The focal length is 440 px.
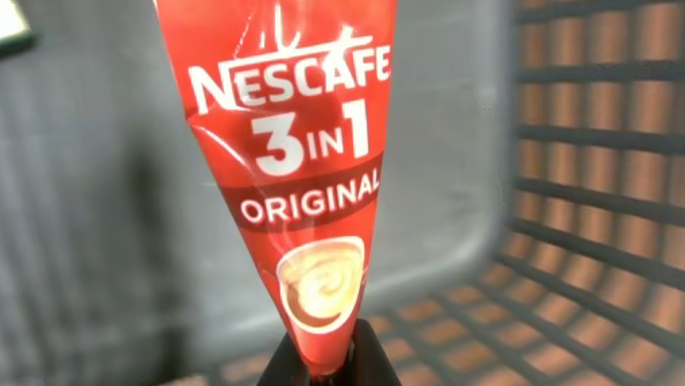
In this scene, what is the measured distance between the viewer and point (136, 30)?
0.20 meters

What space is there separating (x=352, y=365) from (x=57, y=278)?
0.19 m

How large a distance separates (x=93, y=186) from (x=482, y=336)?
217mm

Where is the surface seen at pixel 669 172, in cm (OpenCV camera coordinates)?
(15.8, -1.0, 21.3)

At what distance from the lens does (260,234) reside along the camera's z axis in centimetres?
6.7

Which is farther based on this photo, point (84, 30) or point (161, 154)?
point (161, 154)

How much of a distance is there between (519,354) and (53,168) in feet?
0.81

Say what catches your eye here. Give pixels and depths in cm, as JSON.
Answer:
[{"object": "basket", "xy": [76, 242], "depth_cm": 20.6}]

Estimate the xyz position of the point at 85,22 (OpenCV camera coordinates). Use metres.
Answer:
(-0.113, -0.075, 0.188)

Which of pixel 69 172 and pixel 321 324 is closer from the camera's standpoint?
pixel 321 324

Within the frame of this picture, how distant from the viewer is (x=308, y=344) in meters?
0.07

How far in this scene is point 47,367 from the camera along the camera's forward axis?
0.21m

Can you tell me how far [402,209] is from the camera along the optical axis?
27.9 cm

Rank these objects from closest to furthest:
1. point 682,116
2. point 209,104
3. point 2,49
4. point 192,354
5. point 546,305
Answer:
point 209,104 → point 2,49 → point 682,116 → point 192,354 → point 546,305

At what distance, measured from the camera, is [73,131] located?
19.5cm

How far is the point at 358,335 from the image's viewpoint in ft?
0.27

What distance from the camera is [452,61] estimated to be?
0.882ft
